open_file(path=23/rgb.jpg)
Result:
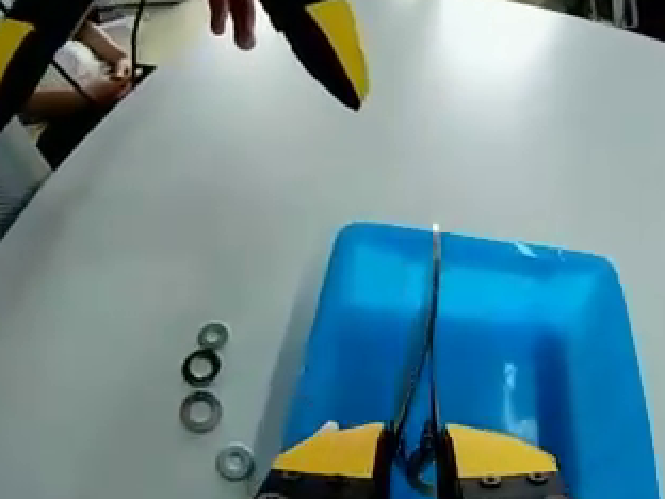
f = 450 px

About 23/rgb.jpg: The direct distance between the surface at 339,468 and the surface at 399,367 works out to 11.3 centimetres.
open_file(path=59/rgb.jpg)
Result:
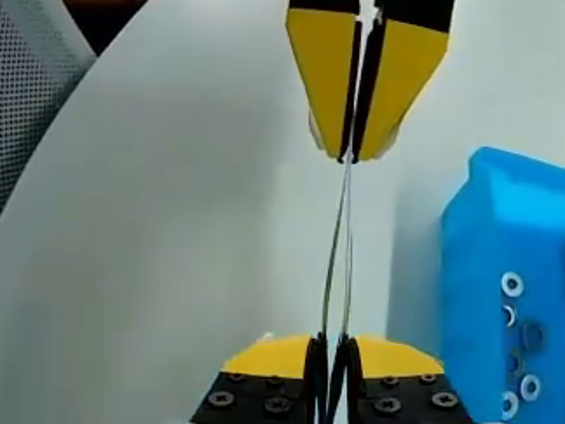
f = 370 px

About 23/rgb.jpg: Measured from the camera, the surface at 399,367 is 19.8 centimetres away.
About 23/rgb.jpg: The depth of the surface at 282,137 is 32.6 centimetres.
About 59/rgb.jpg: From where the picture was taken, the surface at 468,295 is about 14.5 centimetres away.
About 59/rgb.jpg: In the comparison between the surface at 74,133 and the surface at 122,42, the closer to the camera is the surface at 74,133.
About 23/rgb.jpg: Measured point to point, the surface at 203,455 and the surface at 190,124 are 25.8 centimetres apart.
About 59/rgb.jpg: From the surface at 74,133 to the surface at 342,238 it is 17.7 centimetres.
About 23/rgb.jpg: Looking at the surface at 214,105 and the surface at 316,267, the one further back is the surface at 214,105.
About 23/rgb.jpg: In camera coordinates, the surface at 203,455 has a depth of 17.3 centimetres.
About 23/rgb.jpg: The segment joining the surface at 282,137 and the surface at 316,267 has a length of 12.8 centimetres.
